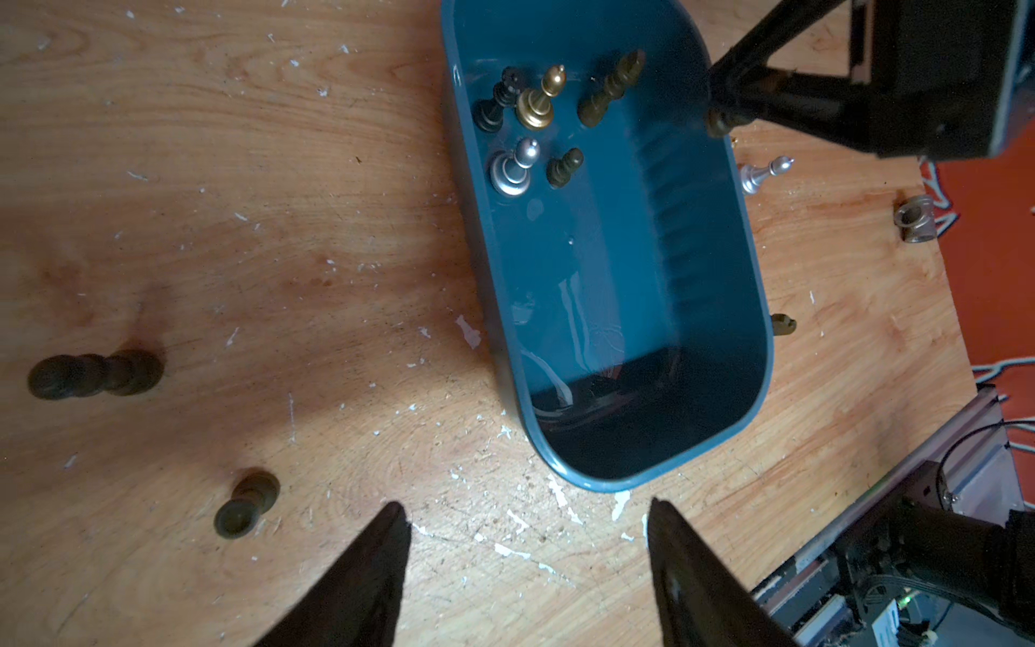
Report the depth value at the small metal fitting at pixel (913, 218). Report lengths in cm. 41.5
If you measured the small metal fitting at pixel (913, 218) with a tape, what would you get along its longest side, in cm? 5.1
